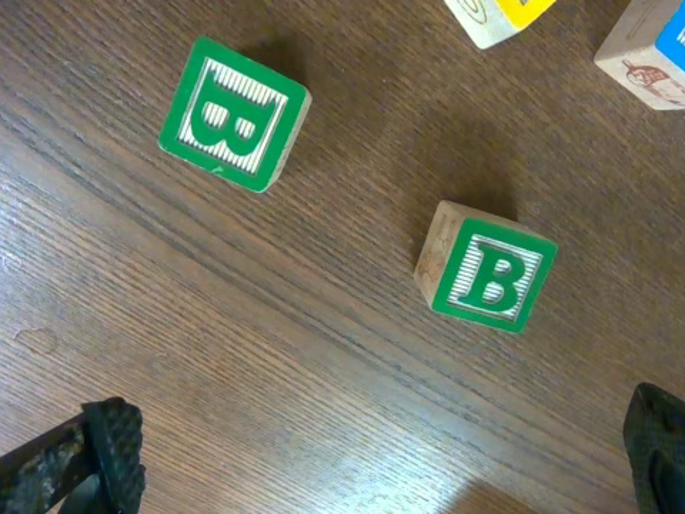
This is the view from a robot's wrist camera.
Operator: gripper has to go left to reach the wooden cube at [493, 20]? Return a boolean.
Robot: false
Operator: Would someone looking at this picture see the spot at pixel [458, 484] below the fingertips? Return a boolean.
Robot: true
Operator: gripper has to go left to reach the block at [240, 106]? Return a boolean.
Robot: true
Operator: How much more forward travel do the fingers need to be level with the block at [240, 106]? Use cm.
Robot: 5.2 cm
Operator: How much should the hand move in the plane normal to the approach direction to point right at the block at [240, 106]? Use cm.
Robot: left: 3.2 cm, up: 5.5 cm
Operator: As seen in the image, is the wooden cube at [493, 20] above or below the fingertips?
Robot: above
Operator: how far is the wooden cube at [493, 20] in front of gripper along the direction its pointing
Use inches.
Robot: 2.8 in
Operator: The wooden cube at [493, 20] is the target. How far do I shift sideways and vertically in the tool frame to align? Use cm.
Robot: right: 3.4 cm, up: 7.5 cm
